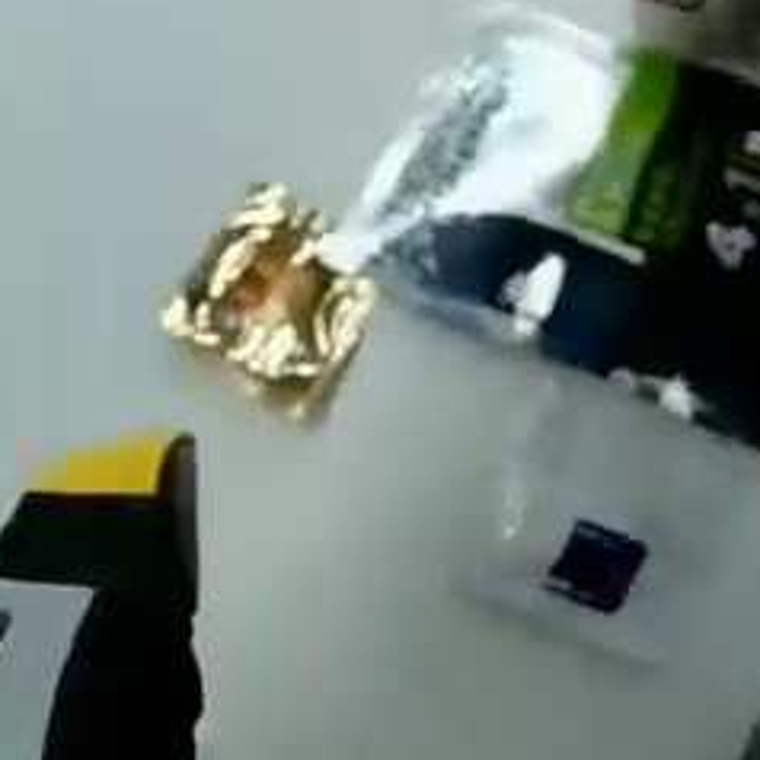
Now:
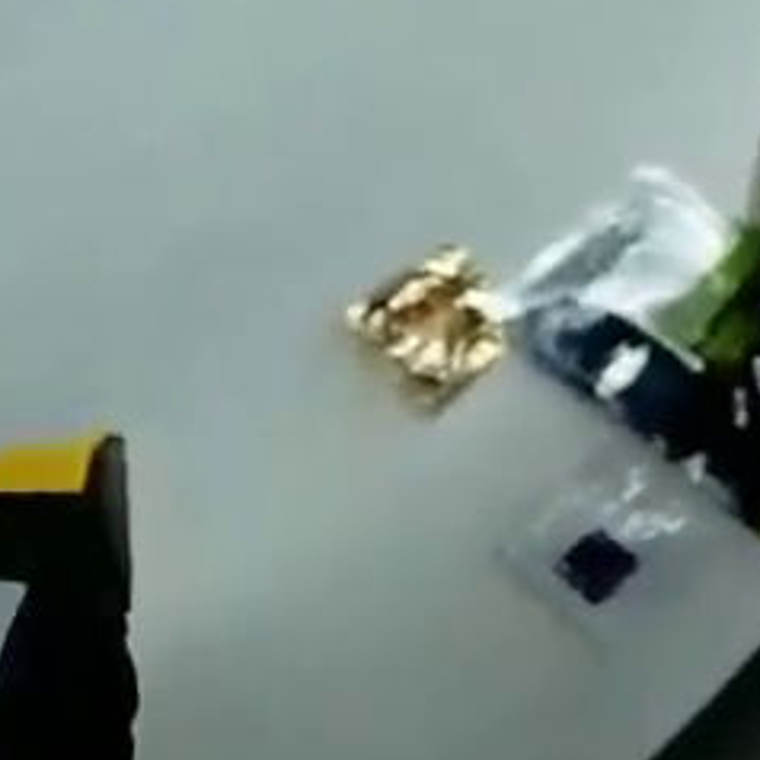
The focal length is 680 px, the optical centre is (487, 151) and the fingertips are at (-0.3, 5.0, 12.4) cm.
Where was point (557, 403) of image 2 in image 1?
[469, 362]
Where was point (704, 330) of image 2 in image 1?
[628, 205]
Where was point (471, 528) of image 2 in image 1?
[414, 562]
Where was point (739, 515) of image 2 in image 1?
[750, 441]
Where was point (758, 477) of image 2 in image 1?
[758, 384]
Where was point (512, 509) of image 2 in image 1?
[459, 522]
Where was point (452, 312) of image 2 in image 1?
[293, 276]
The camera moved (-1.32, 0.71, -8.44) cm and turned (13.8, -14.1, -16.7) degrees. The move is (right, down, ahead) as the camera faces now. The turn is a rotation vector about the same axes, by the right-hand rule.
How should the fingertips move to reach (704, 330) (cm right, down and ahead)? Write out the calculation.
Same point in image 1: (628, 205)
Lens distortion: too large to triangulate
Depth ≈ 26.3 cm
Right of the camera ≈ 8.9 cm
Down from the camera ≈ 7.4 cm
From the fingertips = (right, down, depth) − fingertips = (8.9, 7.4, 26.3) − (-0.3, 5.0, 12.4) = (9.2, 2.4, 13.9) cm
Would the fingertips close on that exact spot? no
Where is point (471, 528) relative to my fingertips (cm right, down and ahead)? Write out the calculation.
Same point in image 1: (414, 562)
Lens distortion: large, but it has little effect on this depth
Without the rotation = (414, 562) rotated by (-13.8, 14.1, 16.7) degrees = (420, 792)
Shift in y = 792 − 528 = 264 px
Pixels from centre = 792 − 151 = 641 px
Depth = (focal length × move down − pixels from centre × move ahead) ÷ shift = (680 × 0.71 − 641 × (-8.44)) ÷ 264 = (482.8 − (-5410.04)) ÷ 264 = 5892.84 ÷ 264 = 22.3 cm
Right of the camera ≈ -0.6 cm
Down from the camera ≈ 13.9 cm
From the fingertips = (right, down, depth) − fingertips = (-0.6, 13.9, 22.3) − (-0.3, 5.0, 12.4) = (-0.3, 8.9, 9.9) cm
Would the fingertips close on that exact spot? no
